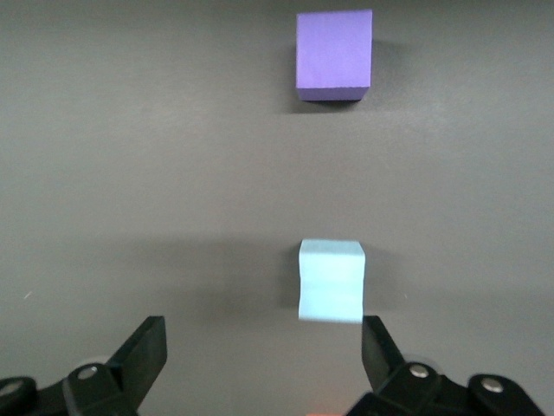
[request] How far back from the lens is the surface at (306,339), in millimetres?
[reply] Approximately 376 millimetres
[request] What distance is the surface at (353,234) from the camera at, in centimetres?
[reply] Approximately 35.4 centimetres
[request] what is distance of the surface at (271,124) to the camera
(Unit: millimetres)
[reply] Approximately 349 millimetres
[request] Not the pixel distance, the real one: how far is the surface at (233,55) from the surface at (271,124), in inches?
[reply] Approximately 3.2 inches
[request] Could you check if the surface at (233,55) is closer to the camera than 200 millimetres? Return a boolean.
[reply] False
